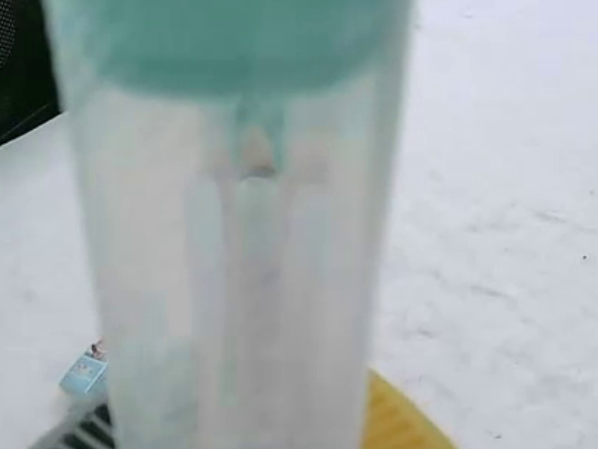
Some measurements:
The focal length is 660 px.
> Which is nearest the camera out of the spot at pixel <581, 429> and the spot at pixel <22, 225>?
the spot at pixel <581, 429>
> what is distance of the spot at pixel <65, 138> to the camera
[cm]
46.9 centimetres
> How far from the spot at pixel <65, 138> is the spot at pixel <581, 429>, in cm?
37.7 centimetres
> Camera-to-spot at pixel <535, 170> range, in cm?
35.5 centimetres
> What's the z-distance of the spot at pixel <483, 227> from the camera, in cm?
32.9 centimetres
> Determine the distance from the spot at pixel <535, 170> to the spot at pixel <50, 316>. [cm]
26.1 centimetres
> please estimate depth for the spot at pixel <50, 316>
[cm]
32.7 centimetres
